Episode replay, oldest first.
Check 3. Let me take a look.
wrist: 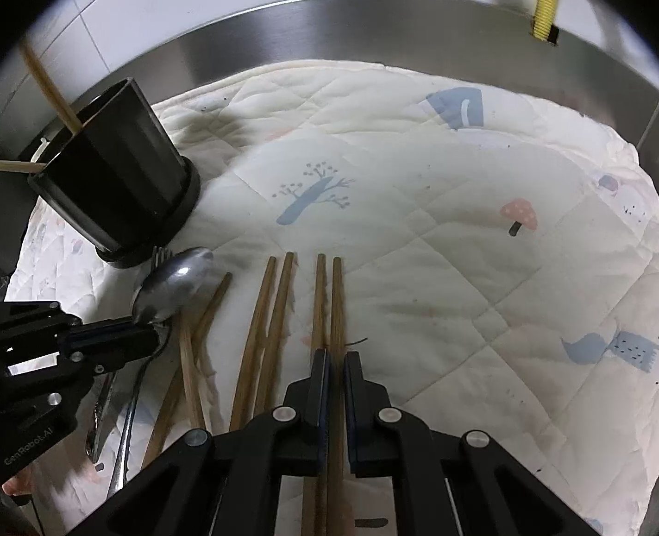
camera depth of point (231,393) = 13 cm
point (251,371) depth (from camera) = 13 cm
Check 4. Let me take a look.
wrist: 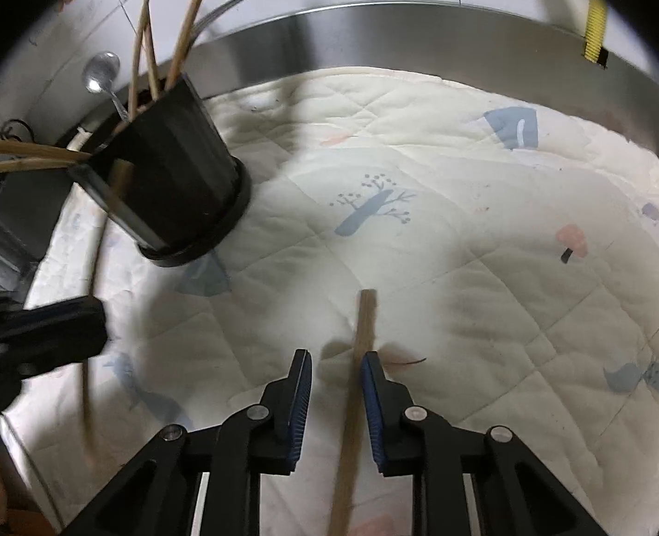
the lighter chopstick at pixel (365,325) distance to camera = 14 cm
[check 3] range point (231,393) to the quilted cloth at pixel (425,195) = 16 cm
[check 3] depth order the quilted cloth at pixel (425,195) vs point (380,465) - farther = The quilted cloth at pixel (425,195)
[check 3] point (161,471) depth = 5 cm
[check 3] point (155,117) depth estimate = 15 cm
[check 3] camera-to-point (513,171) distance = 16 cm
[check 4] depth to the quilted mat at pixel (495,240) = 15 cm
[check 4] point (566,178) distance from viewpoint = 15 cm
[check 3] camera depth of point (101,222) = 14 cm
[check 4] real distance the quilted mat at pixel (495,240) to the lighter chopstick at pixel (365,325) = 9 cm
